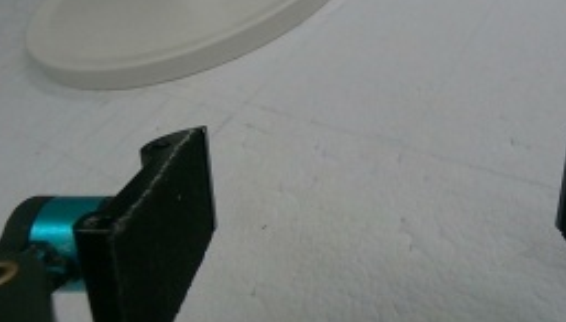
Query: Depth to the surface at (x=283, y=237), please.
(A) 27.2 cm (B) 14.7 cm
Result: B
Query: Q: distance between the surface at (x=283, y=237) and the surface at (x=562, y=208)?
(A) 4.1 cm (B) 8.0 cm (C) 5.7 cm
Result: B
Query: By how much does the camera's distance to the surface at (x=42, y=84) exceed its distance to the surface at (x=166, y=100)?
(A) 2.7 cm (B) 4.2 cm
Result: B
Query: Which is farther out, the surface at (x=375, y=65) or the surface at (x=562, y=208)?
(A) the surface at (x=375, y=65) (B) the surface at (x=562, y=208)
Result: A
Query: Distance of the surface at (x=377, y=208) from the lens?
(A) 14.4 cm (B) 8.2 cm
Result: A
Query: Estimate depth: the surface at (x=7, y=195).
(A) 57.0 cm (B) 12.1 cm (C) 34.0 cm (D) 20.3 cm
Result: D
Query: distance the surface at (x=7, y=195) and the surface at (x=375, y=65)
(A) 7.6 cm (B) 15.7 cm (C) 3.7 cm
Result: B
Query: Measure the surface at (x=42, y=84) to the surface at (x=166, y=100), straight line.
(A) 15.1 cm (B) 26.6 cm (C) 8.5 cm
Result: C
